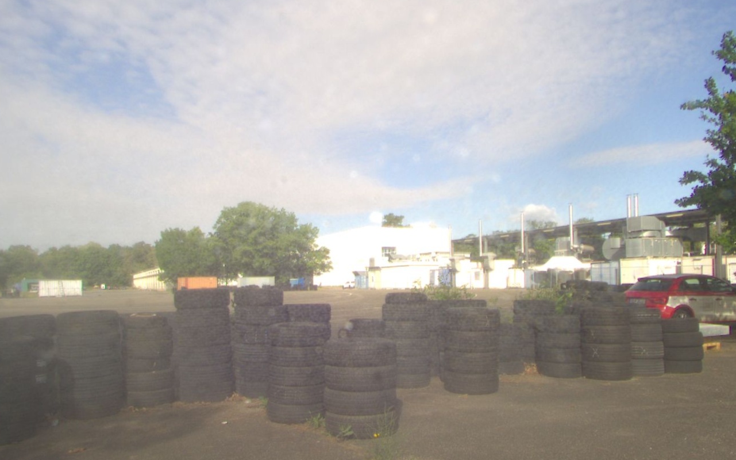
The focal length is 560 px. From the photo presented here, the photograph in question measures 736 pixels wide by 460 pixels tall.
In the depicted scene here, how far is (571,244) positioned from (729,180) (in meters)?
53.3

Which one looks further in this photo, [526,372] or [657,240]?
[657,240]

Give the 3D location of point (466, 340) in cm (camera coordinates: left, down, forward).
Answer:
(-120, 131, 696)

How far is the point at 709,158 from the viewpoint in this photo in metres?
14.0

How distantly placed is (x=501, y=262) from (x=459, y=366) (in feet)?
232

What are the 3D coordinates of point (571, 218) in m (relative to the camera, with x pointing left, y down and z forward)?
(-22.29, -1.07, 64.06)

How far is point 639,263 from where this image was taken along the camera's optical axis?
176 feet

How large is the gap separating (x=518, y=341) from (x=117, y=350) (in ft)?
19.1

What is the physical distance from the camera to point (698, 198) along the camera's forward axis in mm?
12911

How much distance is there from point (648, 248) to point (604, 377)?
166 ft

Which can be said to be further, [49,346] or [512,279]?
[512,279]

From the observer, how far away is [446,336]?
7.49 metres

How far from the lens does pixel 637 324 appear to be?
8.65 meters

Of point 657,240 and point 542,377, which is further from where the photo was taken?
point 657,240

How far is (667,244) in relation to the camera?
54.8 m

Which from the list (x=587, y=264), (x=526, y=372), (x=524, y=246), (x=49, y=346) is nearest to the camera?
(x=49, y=346)

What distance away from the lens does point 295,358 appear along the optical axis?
5435 mm

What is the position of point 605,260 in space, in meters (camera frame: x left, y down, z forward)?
(-26.98, 3.39, 66.35)

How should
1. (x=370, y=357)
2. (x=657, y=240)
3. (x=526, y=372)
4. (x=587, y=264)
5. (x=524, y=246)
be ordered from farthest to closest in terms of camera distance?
(x=524, y=246)
(x=587, y=264)
(x=657, y=240)
(x=526, y=372)
(x=370, y=357)

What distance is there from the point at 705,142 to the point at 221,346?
13791 mm

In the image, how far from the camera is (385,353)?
502 cm

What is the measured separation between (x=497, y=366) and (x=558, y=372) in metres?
1.87

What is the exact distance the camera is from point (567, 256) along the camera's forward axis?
65.4 m
